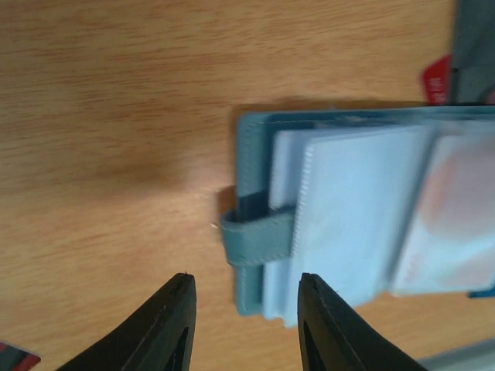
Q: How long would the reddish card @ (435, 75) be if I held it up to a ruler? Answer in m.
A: About 0.017 meters, I think.
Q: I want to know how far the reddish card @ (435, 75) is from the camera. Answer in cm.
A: Depth: 11.9 centimeters.
